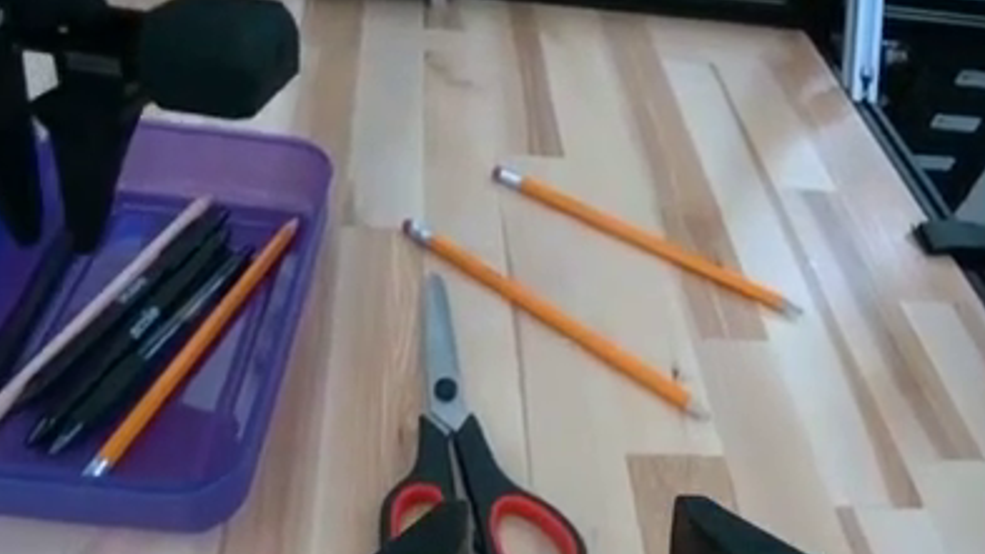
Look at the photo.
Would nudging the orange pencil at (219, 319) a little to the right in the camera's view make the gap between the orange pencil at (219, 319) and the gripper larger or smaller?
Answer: smaller
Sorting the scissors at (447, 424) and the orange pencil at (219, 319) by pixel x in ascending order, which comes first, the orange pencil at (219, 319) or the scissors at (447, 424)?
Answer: the orange pencil
